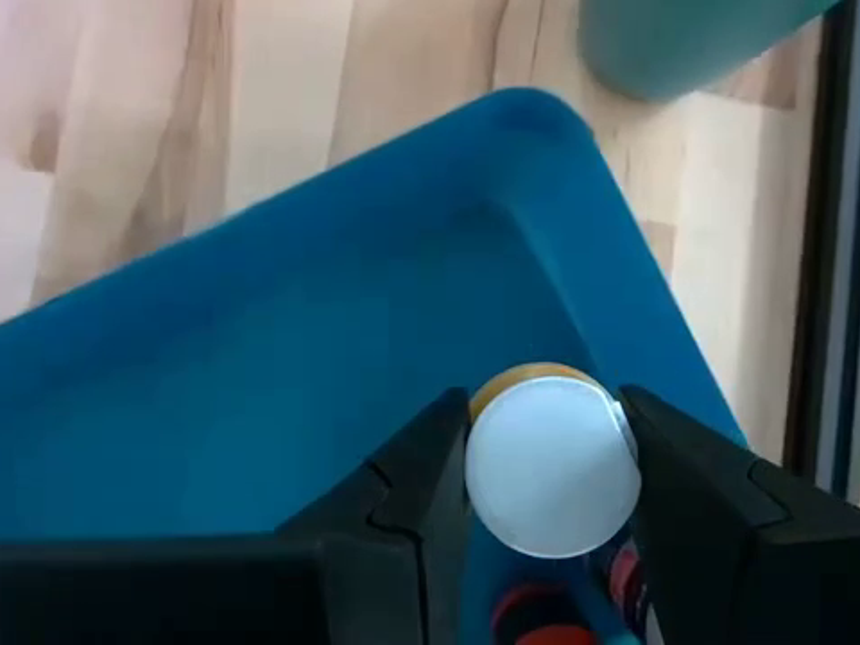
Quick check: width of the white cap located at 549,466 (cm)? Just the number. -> 2.5
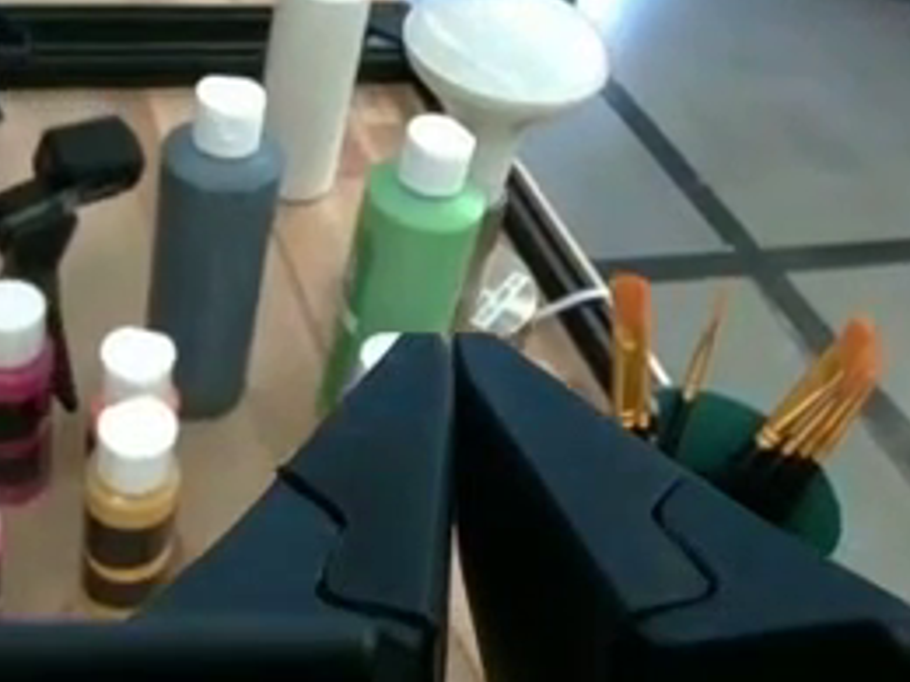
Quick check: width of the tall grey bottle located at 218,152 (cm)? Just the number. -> 4.4
